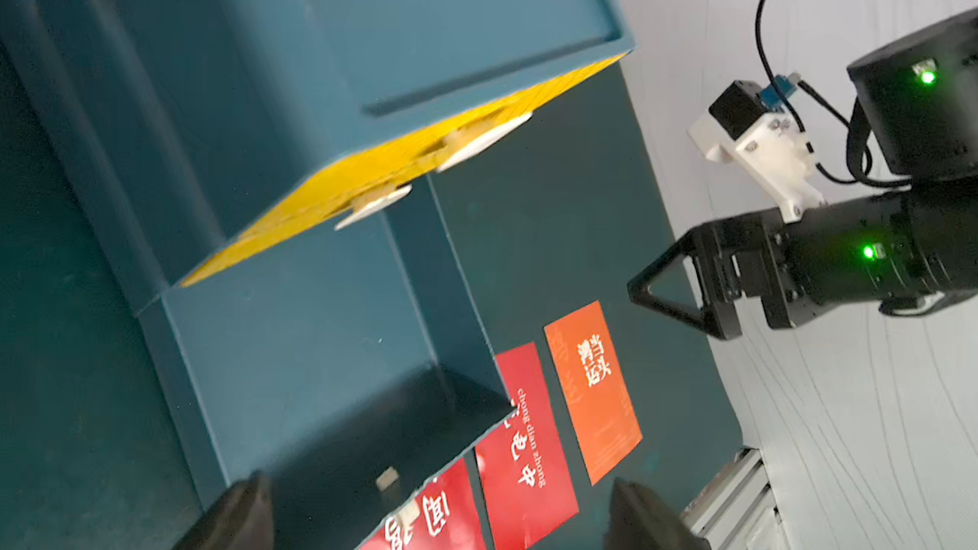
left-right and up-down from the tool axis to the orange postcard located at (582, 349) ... right 14 centimeters / down 24 centimeters
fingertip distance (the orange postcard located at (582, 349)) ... 43 centimeters
